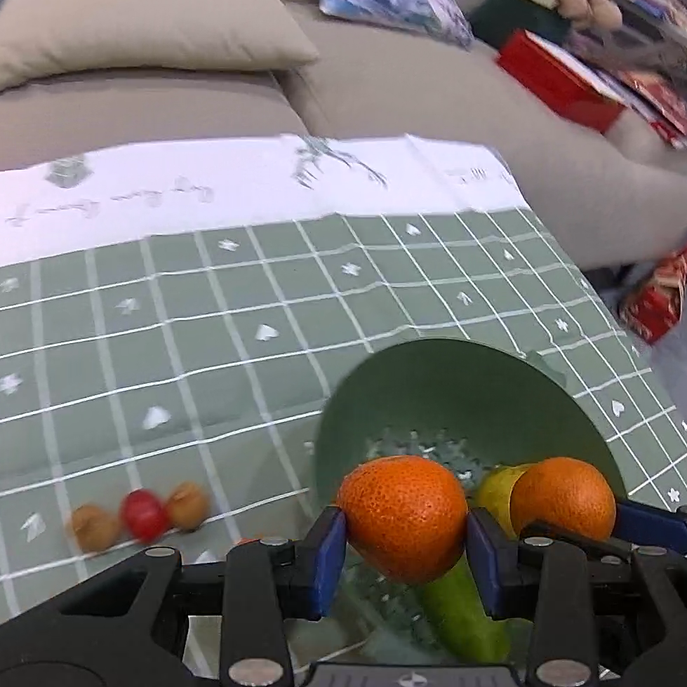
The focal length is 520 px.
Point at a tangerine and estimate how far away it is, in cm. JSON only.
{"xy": [403, 504], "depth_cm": 14.1}
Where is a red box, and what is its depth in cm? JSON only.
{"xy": [539, 64], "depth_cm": 87.8}
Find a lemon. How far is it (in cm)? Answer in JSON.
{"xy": [492, 489], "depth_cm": 30.9}
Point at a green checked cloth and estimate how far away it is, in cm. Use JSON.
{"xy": [95, 328], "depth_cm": 31.6}
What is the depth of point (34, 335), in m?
0.294
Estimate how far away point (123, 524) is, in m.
0.249
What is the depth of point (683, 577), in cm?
8.4
